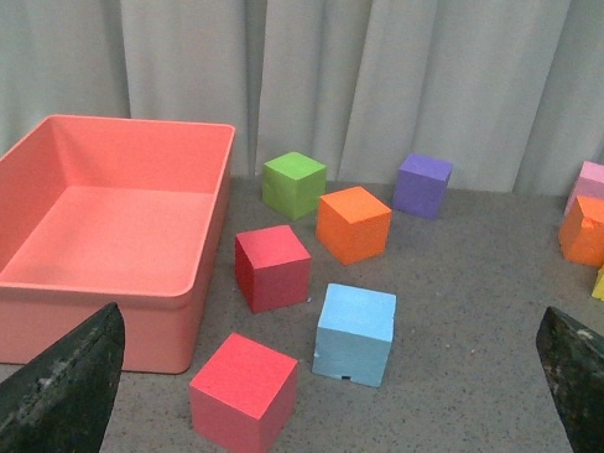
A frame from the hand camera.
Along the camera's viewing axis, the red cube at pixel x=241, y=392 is thirty-five centimetres out.
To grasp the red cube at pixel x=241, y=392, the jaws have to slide left.
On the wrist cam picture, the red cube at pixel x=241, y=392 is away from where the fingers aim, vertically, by twenty-one centimetres down.
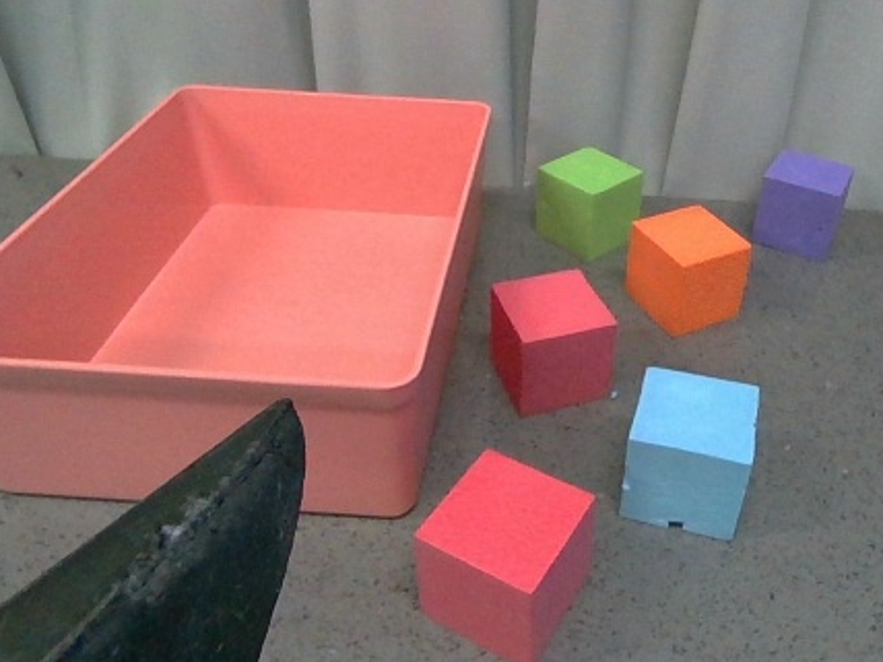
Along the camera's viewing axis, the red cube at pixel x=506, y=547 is thirty-five centimetres out.
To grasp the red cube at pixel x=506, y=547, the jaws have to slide left.
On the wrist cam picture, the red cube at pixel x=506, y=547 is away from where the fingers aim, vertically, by twenty-one centimetres down.
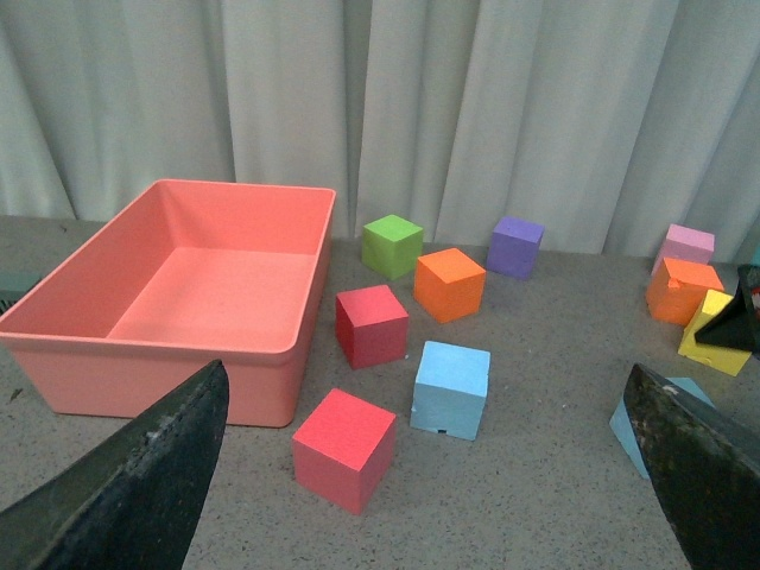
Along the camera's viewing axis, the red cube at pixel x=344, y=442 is thirty-five centimetres out.
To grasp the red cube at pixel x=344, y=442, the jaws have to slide left.
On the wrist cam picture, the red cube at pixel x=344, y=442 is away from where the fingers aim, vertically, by twenty-one centimetres down.
